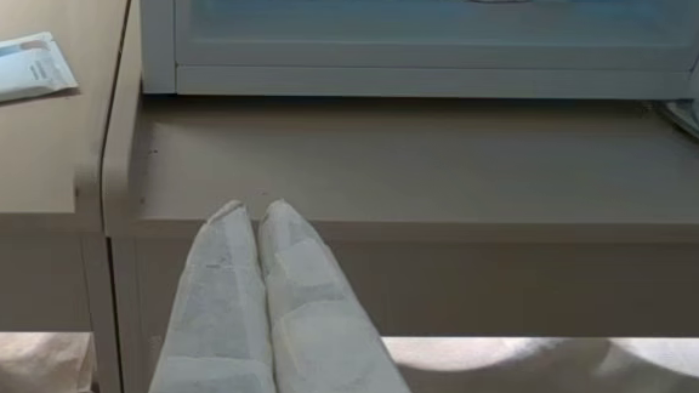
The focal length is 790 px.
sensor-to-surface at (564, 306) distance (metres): 0.53
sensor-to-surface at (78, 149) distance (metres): 0.43
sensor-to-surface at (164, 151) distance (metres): 0.49
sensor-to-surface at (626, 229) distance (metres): 0.49
